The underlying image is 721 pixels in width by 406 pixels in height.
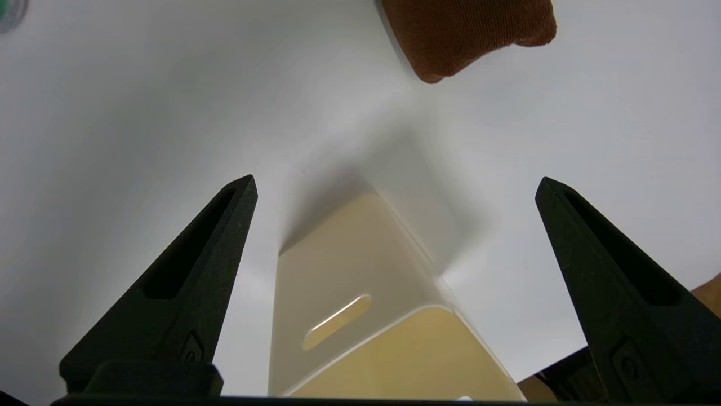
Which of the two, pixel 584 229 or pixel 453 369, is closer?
pixel 584 229

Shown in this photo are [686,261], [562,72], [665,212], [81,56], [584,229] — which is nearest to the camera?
[584,229]

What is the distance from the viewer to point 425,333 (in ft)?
0.879

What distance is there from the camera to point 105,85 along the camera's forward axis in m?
0.200

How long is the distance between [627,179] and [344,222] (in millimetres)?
248

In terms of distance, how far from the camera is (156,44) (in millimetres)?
197

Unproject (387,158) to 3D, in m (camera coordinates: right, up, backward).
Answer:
(0.017, 0.033, -0.255)

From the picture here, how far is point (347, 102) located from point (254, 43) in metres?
0.064

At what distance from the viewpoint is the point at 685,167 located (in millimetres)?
317

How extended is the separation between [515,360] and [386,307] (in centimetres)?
30.3

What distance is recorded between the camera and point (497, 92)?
0.251 m

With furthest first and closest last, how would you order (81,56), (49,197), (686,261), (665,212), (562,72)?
(686,261) > (665,212) > (562,72) > (49,197) > (81,56)

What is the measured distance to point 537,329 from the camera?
377 mm

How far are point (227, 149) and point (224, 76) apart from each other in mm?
44

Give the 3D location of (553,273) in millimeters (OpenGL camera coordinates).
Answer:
(180, -65, -344)

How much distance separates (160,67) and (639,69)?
32.3 cm

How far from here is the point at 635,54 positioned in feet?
0.855

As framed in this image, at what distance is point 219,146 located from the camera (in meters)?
0.227

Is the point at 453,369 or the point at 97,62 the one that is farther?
the point at 453,369

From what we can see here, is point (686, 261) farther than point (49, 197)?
Yes

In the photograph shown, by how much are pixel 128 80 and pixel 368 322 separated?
184 mm

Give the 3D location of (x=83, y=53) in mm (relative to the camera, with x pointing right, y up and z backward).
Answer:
(-148, 80, -191)

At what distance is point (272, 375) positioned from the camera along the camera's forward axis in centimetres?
17.4
